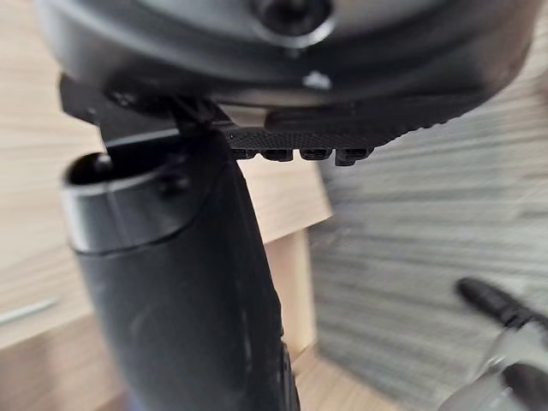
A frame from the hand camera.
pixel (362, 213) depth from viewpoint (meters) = 0.777
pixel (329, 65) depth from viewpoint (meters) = 0.047
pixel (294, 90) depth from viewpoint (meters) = 0.051
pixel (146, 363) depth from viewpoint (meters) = 0.054
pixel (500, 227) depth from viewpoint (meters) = 0.547
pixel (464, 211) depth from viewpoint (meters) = 0.589
